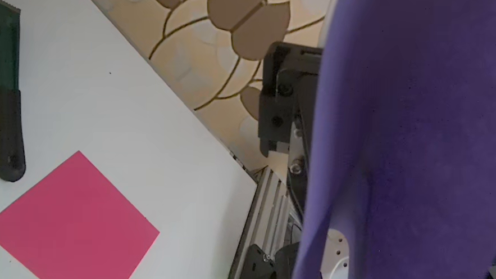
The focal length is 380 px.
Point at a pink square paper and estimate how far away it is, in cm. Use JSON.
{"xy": [71, 234], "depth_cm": 42.5}
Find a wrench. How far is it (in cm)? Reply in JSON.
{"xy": [7, 83], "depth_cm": 42.9}
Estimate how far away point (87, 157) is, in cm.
48.6
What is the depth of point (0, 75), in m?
0.429
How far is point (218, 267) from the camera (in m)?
0.585
